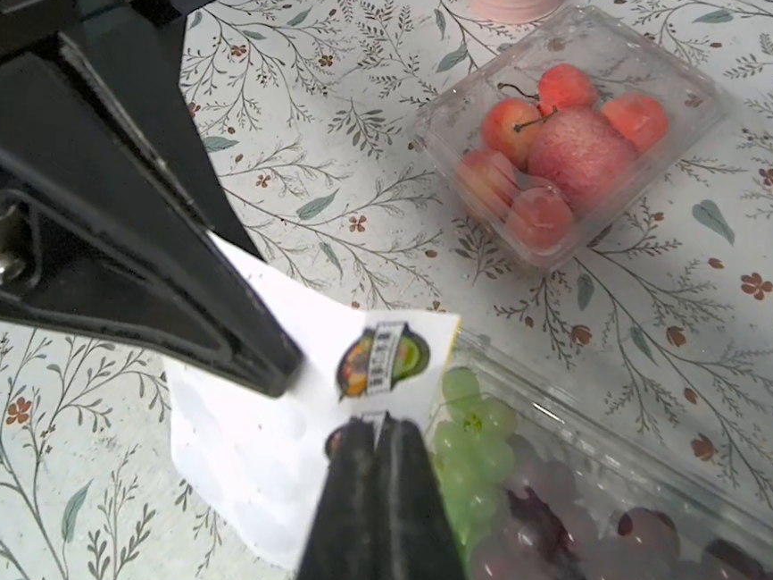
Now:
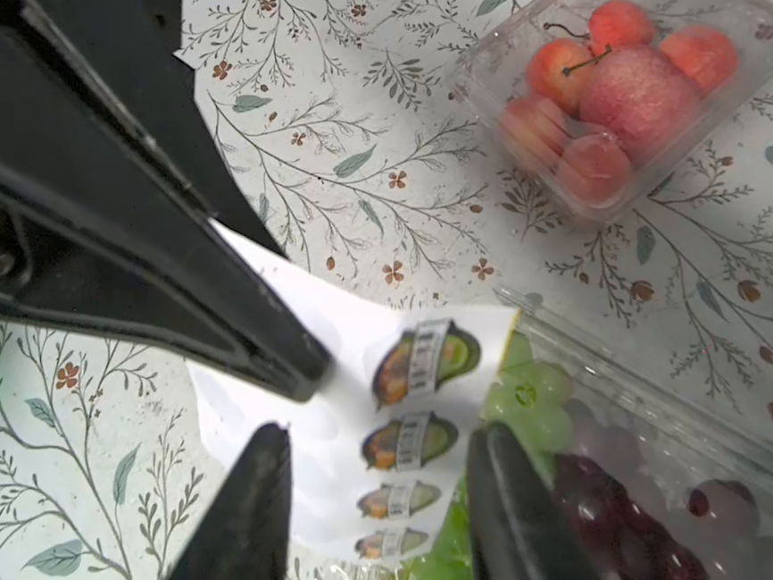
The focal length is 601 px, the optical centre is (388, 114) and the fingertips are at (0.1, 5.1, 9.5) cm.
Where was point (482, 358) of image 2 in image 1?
[430, 360]
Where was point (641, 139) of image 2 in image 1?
[582, 193]
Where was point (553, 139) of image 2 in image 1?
[504, 190]
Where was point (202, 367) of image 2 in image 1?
[184, 370]
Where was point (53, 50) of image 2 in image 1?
[84, 82]
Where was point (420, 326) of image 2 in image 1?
[380, 325]
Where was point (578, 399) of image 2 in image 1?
[521, 435]
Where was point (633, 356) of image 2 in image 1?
[572, 394]
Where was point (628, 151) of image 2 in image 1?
[571, 204]
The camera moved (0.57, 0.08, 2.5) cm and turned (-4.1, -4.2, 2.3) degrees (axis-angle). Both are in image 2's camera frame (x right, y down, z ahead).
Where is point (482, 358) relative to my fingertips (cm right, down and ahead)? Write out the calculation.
Same point in image 1: (430, 360)
Lens distortion: small, but non-square pixels can throw off triangulation
Estimated depth ≈ 10.5 cm
Right of the camera ≈ 1.6 cm
Down from the camera ≈ 4.0 cm
From the fingertips = (right, down, depth) - fingertips = (1.6, 4.0, 10.5) - (0.1, 5.1, 9.5) = (1.5, -1.1, 1.0) cm
Would closing now pinch that exact spot? maybe
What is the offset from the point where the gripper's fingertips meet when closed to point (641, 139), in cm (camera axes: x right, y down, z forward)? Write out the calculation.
Same point in image 1: (582, 193)
Lens distortion: small
Corrected for the turn = (582, 193) rotated by (4.1, 4.2, -2.3) degrees = (633, 142)
Disparity in x = 633 - 641 = -8 px, too small to triangulate
Estimated depth ≈ 31.4 cm
Right of the camera = (x - centre x) × depth / focal length = (641 - 388) × 31.4 / 601 = 13.2 cm
Down from the camera = (y - centre y) × depth / focal length = (139 - 114) × 31.4 / 601 = 1.3 cm
From the fingertips = (right, down, depth) - fingertips = (13.2, 1.3, 31.4) - (0.1, 5.1, 9.5) = (13.1, -3.8, 21.9) cm
Would closing now pinch that exact spot? no
